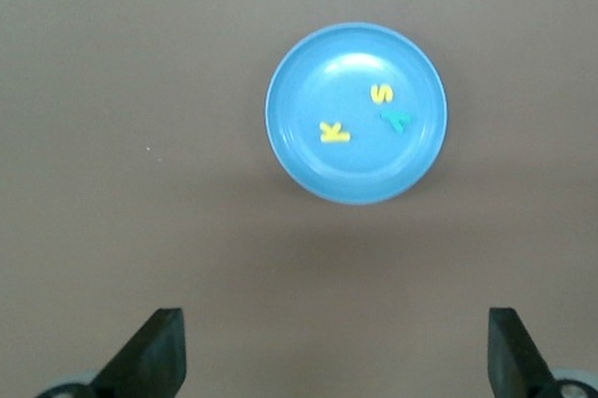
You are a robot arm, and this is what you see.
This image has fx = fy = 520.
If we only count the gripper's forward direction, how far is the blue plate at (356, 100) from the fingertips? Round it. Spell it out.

forty-two centimetres

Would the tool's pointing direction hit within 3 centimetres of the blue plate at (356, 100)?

no

